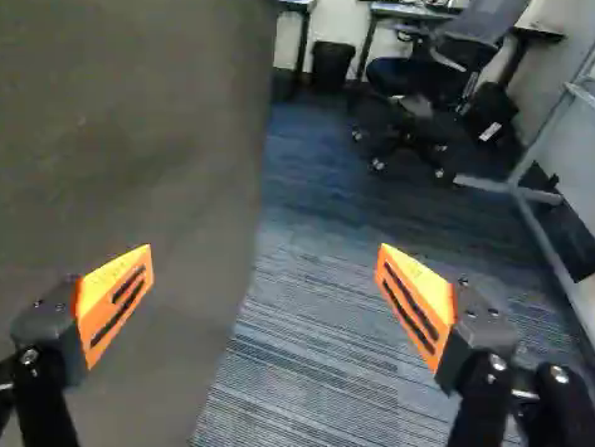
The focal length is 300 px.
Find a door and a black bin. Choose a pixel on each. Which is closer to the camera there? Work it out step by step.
Door: at (57, 97), depth ≈ 18.9 cm
Black bin: at (332, 66), depth ≈ 265.2 cm
Depths: 18.9 < 265.2
Closer: door
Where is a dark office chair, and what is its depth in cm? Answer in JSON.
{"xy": [479, 15], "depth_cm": 157.1}
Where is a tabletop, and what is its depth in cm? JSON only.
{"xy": [410, 13], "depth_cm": 206.5}
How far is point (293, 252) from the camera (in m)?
1.309
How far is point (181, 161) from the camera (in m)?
0.375
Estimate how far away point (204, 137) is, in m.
0.425
